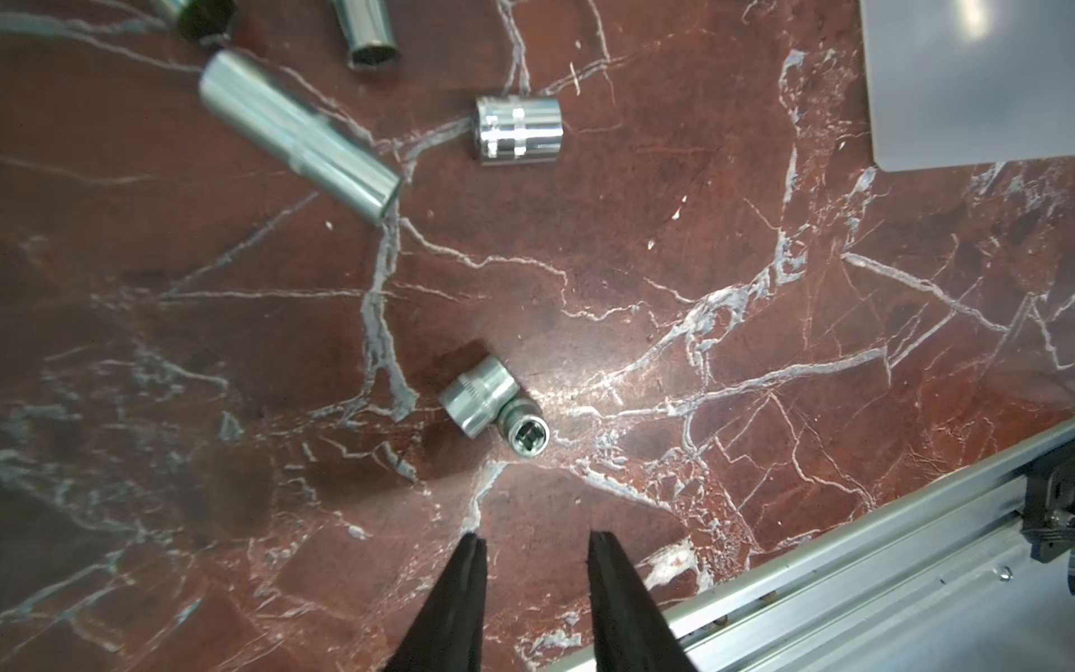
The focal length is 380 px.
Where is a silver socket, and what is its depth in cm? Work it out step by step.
Location: (479, 393)
Endpoints: (453, 419), (507, 370)
Size in pixels = √((507 − 453)² + (419 − 370)²) = 73 px
Physical size ≈ 2.2 cm
Depth = focal length × physical size / size in pixels = 380 × 2.2 / 73 = 11.5 cm
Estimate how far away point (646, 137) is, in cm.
14.0
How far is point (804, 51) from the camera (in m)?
0.15
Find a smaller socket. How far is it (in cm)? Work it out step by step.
Location: (524, 428)
Endpoints: (507, 403), (542, 450)
Size in pixels = √((542 − 507)² + (450 − 403)²) = 59 px
Physical size ≈ 1.8 cm
Depth = focal length × physical size / size in pixels = 380 × 1.8 / 59 = 11.6 cm
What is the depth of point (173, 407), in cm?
11.2
